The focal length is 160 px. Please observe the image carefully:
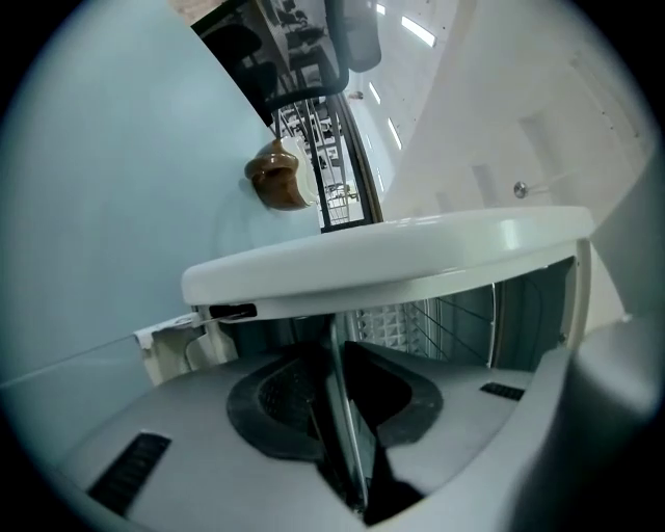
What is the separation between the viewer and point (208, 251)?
0.344ft

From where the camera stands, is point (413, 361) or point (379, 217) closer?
point (413, 361)

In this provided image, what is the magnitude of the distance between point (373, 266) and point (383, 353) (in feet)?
0.205

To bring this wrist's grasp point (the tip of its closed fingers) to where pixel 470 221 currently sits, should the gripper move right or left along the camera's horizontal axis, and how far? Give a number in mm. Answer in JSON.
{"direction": "right", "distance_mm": 37}

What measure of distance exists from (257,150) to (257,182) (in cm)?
8.5

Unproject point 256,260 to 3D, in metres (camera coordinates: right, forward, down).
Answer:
(-0.025, 0.051, -0.002)

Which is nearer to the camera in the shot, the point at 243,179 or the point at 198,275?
the point at 198,275

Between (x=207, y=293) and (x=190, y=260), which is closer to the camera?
(x=207, y=293)

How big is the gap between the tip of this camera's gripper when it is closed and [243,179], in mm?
198

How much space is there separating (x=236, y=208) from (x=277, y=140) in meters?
0.096

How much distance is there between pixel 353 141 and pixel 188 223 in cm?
81.1

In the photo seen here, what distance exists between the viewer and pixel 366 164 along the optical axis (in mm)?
624

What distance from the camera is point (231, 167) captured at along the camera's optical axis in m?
0.138

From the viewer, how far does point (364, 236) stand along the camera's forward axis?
45 millimetres

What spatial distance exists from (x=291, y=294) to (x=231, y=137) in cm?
21.0

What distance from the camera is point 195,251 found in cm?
9.3

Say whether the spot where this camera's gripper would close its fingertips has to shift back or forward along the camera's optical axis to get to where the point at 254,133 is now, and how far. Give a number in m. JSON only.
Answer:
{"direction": "forward", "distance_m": 0.075}

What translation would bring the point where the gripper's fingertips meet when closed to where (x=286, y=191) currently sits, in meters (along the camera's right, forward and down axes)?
(-0.059, 0.058, -0.139)

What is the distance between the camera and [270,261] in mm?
50

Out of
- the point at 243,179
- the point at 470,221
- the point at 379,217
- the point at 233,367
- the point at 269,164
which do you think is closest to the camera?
the point at 470,221

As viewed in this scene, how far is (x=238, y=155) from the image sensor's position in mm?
150

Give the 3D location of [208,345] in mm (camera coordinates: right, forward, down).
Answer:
(-60, 62, 39)

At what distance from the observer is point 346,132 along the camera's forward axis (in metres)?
0.642

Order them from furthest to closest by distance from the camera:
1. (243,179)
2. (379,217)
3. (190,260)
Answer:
(379,217), (243,179), (190,260)

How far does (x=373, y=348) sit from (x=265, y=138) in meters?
0.334

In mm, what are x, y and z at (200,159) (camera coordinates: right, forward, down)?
(-112, 96, -92)

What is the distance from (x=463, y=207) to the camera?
2.599m
